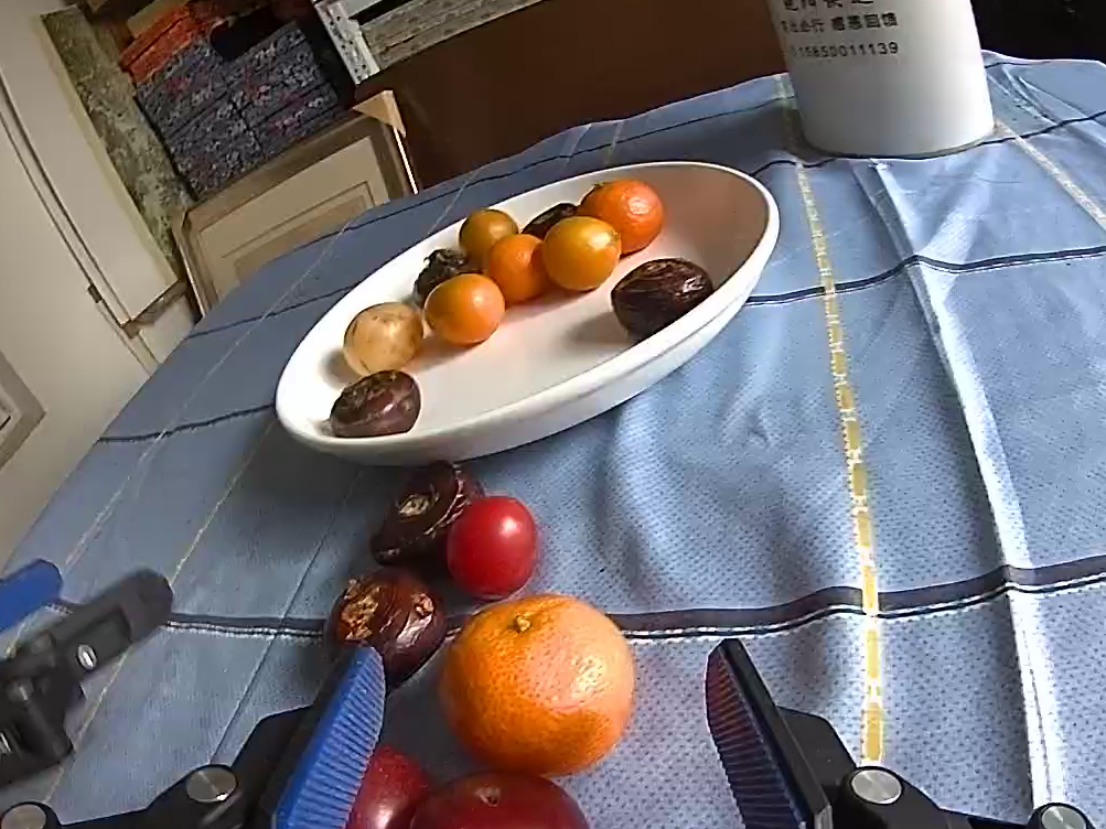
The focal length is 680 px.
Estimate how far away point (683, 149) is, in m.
0.478
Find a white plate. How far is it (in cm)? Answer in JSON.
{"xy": [539, 344], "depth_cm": 31.0}
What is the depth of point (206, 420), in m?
0.446
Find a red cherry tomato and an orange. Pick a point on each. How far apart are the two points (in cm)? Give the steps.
Red cherry tomato: at (490, 548), depth ≈ 19.9 cm
Orange: at (539, 673), depth ≈ 14.2 cm
Offset across the image ≈ 2.6 cm
Depth offset = 19.9 − 14.2 = 5.7 cm
Total distance = √(offset across the image² + depth offset²) = √(2.6² + 5.7²) = 6.3 cm
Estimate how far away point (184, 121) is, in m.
1.312
